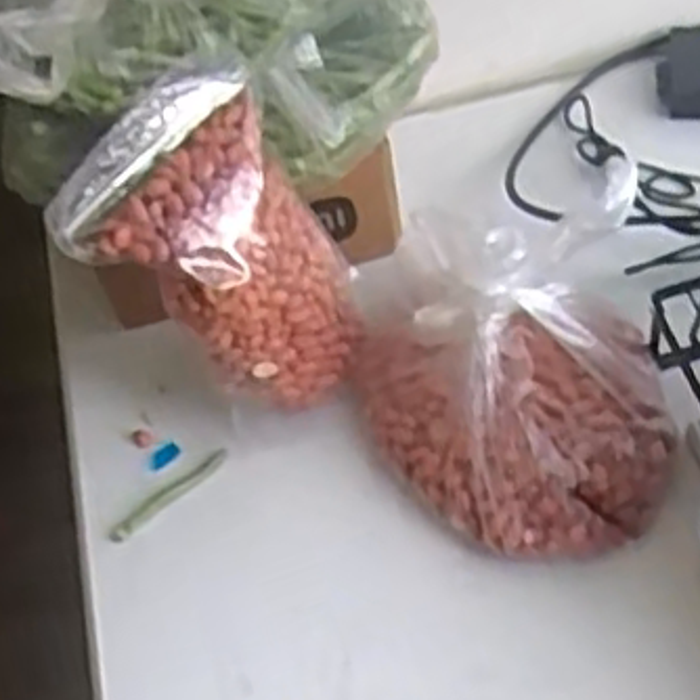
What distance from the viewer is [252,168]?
0.703 meters

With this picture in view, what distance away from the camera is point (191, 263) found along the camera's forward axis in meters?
0.675

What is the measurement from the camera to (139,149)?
0.672m

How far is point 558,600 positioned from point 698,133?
0.398m

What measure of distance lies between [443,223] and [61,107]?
9.67 inches

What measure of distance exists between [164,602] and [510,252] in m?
0.291

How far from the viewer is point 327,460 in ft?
2.473

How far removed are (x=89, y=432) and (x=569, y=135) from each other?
1.348 feet

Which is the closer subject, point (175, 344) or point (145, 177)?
point (145, 177)

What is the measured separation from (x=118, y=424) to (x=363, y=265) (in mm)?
201

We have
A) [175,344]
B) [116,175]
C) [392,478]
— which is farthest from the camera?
[175,344]

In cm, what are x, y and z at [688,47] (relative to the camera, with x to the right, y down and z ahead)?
(26.7, -24.0, 92.5)

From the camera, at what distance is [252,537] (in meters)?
0.743

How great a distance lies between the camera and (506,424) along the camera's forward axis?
27.39 inches

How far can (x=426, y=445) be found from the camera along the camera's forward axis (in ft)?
2.413

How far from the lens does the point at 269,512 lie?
748 millimetres

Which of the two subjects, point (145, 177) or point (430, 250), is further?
point (430, 250)

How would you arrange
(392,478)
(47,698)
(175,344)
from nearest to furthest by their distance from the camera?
(392,478)
(175,344)
(47,698)

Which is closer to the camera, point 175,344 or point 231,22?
point 231,22

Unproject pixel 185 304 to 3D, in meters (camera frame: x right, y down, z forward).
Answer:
(-0.094, -0.026, 0.703)

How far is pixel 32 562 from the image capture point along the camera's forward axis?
156.1cm

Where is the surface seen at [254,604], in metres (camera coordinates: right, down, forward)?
(-0.056, 0.150, 0.725)

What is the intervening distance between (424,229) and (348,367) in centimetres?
10.7
